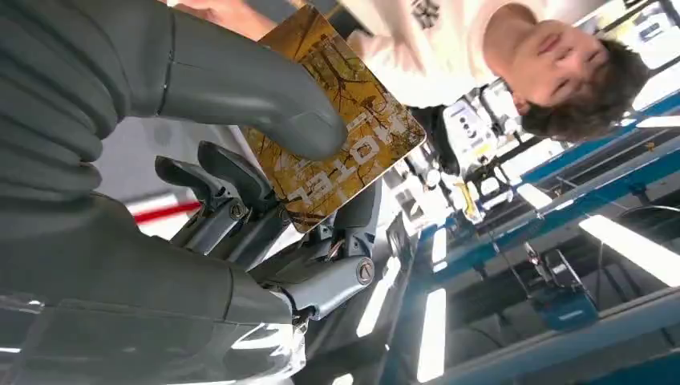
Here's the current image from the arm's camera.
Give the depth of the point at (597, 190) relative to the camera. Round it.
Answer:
3.5 m
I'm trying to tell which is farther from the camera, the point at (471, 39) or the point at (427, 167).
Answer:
the point at (427, 167)
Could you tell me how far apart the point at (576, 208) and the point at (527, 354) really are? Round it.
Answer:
2.2 m
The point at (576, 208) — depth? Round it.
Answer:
3.6 m
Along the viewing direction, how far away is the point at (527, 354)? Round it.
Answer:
2.0 m
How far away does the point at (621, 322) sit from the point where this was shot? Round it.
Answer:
1.8 m
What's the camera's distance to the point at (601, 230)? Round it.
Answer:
2.9 m
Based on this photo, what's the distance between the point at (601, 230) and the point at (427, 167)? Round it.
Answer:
2.0 m
